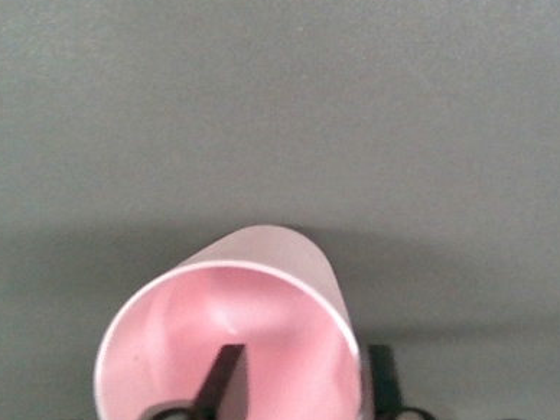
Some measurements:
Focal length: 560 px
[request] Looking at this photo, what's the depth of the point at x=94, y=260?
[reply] 24.5 centimetres
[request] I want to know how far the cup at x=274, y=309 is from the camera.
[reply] 22.6 centimetres
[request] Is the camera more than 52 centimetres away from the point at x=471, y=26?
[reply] Nope
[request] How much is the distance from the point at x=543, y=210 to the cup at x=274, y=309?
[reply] 11.7 centimetres
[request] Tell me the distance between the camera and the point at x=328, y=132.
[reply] 22.5 centimetres
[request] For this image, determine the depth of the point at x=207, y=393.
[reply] 13.7 centimetres
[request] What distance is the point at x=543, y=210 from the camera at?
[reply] 22.2 centimetres
